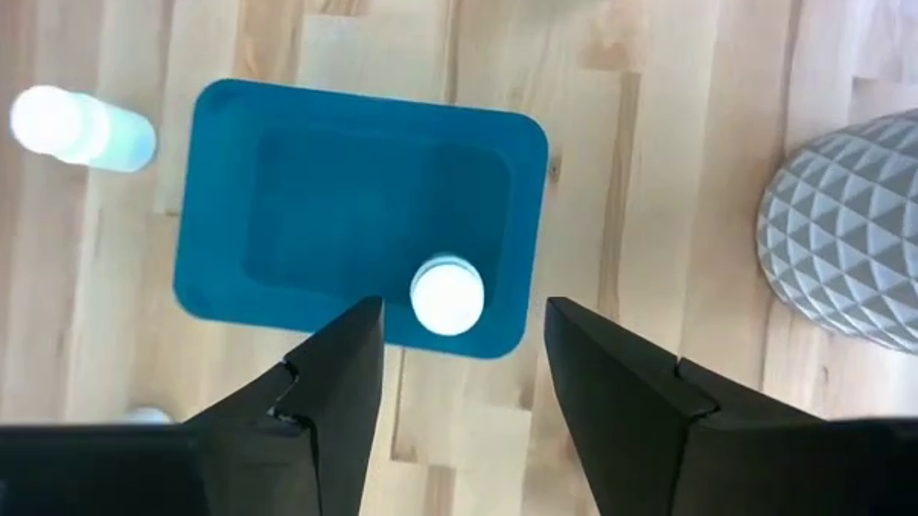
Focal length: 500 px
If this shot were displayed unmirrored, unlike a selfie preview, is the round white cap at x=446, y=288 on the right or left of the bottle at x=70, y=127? right
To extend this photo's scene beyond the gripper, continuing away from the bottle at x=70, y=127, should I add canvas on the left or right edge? right
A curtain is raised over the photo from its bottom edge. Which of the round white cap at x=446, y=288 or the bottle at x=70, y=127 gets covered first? the round white cap
